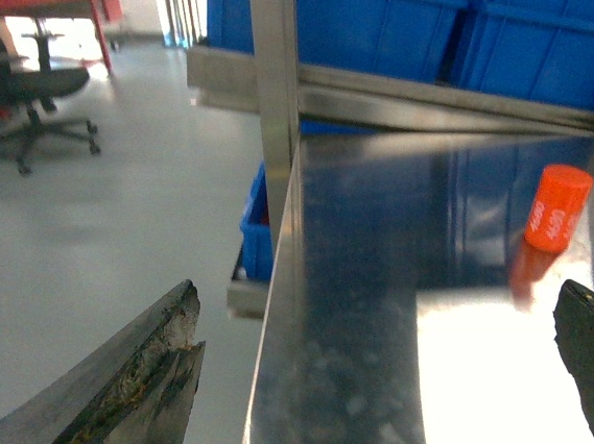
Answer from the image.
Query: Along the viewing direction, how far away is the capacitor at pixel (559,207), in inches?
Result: about 16.7 in
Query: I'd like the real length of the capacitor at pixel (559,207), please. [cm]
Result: about 9.3 cm
